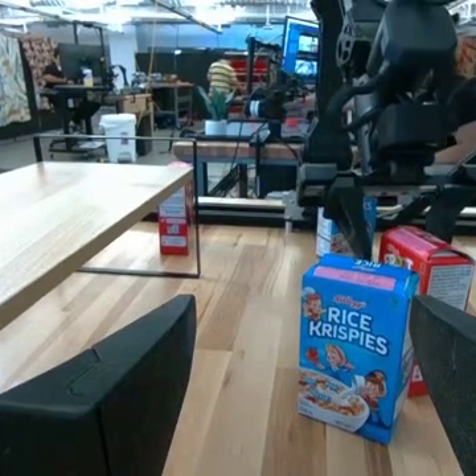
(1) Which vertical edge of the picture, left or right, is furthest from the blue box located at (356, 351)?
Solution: left
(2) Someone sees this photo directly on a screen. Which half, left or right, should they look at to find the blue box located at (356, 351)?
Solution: right
